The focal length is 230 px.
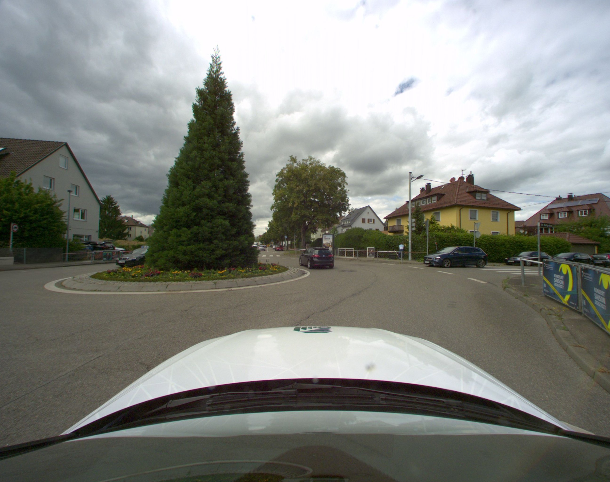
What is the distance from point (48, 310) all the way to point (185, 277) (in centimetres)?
386

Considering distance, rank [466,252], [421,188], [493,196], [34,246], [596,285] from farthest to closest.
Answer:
[421,188] → [493,196] → [34,246] → [466,252] → [596,285]

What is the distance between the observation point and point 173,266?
10505 mm

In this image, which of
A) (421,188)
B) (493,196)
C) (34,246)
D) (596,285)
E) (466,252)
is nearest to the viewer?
(596,285)

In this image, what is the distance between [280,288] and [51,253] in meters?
20.7

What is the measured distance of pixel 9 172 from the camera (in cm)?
2111

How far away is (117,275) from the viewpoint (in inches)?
378

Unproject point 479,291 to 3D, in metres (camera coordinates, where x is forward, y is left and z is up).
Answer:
(7.38, -5.49, -1.67)

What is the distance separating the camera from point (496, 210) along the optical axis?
31.3 metres

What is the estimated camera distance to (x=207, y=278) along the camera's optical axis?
888 centimetres

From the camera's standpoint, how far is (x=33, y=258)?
51.4 ft

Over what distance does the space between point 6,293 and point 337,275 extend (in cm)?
1202

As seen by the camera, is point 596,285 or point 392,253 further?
point 392,253

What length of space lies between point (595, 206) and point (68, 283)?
66.4m

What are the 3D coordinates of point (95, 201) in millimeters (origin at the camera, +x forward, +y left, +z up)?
(29877, 28011, 4947)

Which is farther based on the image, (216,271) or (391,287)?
(216,271)

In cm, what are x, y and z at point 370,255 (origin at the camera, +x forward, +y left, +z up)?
(2467, -662, -171)

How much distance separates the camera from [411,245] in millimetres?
22304

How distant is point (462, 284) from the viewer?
876cm

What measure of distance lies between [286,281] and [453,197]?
30.7 m

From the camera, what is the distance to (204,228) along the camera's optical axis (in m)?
10.8

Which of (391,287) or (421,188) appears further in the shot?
(421,188)

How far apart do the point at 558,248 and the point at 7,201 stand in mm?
50605
